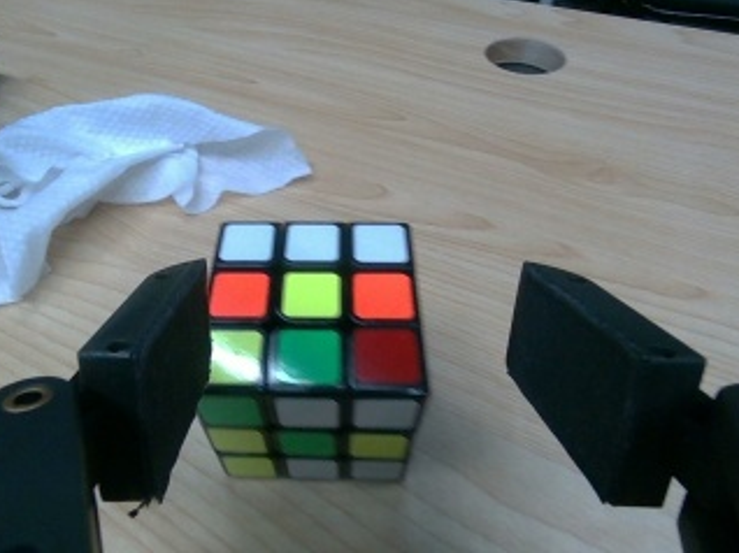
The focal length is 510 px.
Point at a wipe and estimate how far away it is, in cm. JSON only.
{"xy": [145, 147], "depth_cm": 23.7}
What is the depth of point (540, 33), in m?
0.342
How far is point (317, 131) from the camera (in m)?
0.276
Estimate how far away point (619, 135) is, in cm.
26.2
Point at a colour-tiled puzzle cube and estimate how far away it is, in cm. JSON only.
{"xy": [317, 393], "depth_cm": 11.3}
